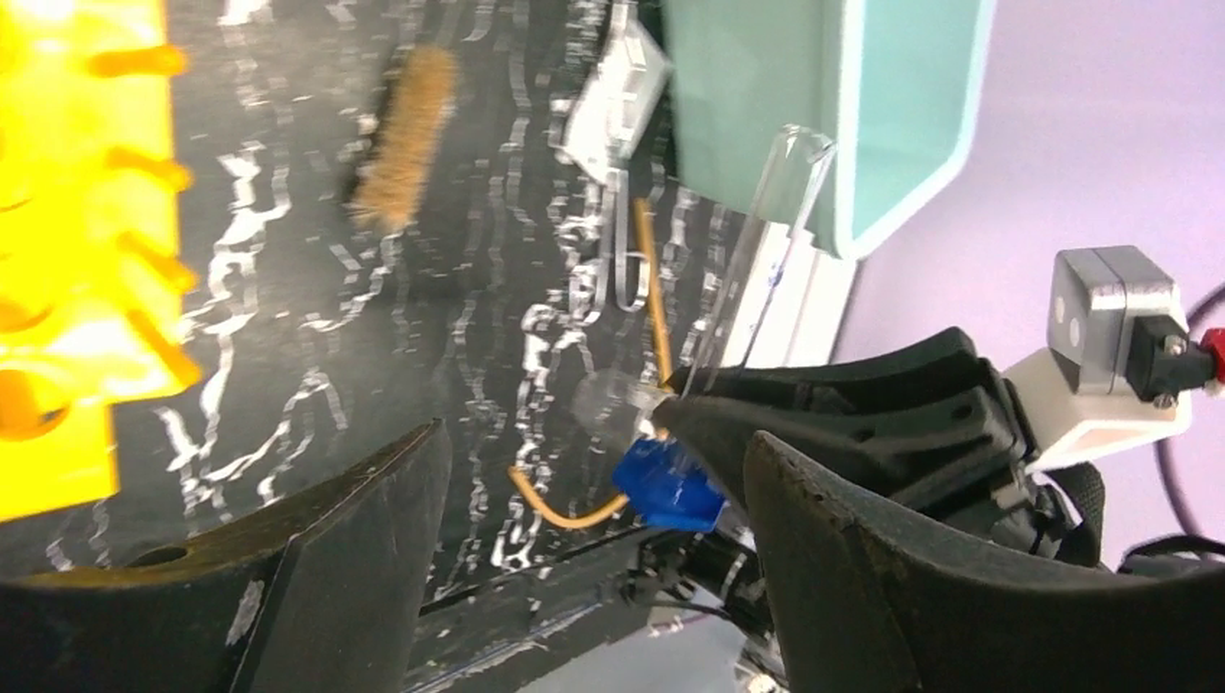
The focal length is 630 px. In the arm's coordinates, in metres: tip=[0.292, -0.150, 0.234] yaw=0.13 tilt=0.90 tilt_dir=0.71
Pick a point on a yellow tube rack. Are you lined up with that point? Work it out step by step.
Yellow tube rack: at (57, 231)
Where the gripper would land if it went straight down: (254, 252)
Gap right in the picture ≈ -0.068 m
Gap up in the picture ≈ 0.027 m
Picture right, in the arm's axes = (cos(yaw), sin(yaw)) = (cos(0.13), sin(0.13)) = (0.992, 0.130)
Picture up, in the arm's axes = (-sin(yaw), cos(yaw)) = (-0.130, 0.992)
Move = gap right × picture right + gap up × picture up = -0.068 × (0.992, 0.130) + 0.027 × (-0.130, 0.992) = (-0.071, 0.018) m
New position = tip + move = (0.292, -0.150) + (-0.071, 0.018) = (0.221, -0.132) m
Distance to move = √((-0.071)² + 0.018²) = 0.073 m
Lined up (within 0.02 m)? 0.073 ≥ 0.02, so no
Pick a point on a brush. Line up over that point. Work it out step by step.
Brush: at (384, 205)
Where the gripper would land if it went straight down: (254, 252)
Gap right in the picture ≈ 0.056 m
Gap up in the picture ≈ 0.017 m
Picture right, in the arm's axes = (cos(yaw), sin(yaw)) = (cos(0.13), sin(0.13)) = (0.992, 0.130)
Picture up, in the arm's axes = (-sin(yaw), cos(yaw)) = (-0.130, 0.992)
Move = gap right × picture right + gap up × picture up = 0.056 × (0.992, 0.130) + 0.017 × (-0.130, 0.992) = (0.053, 0.024) m
New position = tip + move = (0.292, -0.150) + (0.053, 0.024) = (0.345, -0.126) m
Distance to move = √(0.053² + 0.024²) = 0.058 m
Lined up to begin with (within 0.02 m)? 0.058 ≥ 0.02, so no
